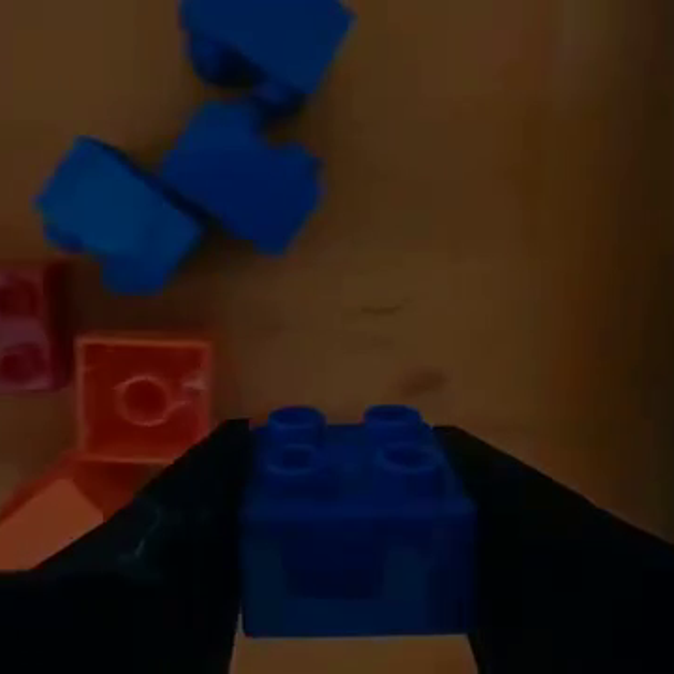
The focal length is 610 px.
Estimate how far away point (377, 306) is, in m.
0.172
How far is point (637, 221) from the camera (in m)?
0.169
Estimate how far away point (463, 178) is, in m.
0.166
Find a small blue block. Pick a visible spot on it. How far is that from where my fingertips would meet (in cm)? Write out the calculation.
Where the fingertips would meet: at (346, 442), depth ≈ 10.9 cm
Small blue block: at (352, 515), depth ≈ 7.8 cm
Forward = object depth - fingertip depth = 7.8 - 10.9 = -3.1 cm
Right of the fingertips ≈ -0.2 cm
Down from the fingertips ≈ 0.4 cm
Distance = √(forward² + right² + down²) = √((-3.1)² + (-0.2)² + 0.4²) = 3.1 cm
